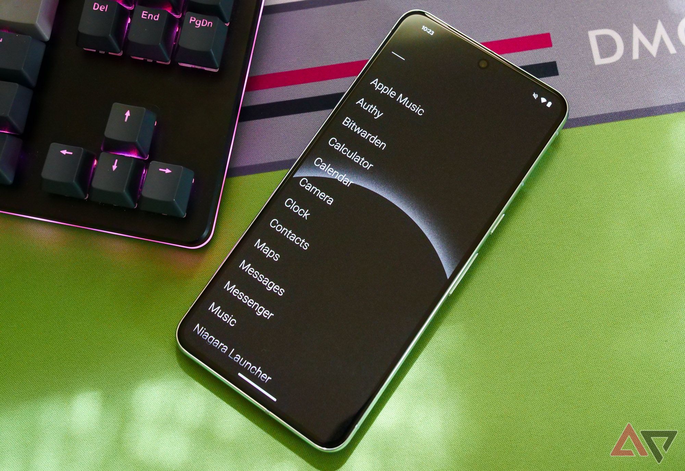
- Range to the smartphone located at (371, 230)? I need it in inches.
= 12.8
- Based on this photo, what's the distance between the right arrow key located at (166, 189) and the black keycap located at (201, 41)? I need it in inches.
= 2.1
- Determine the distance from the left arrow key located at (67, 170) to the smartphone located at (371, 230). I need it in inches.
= 4.1
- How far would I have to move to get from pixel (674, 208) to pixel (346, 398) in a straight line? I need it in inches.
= 5.4
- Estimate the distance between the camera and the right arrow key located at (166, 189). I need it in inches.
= 12.3
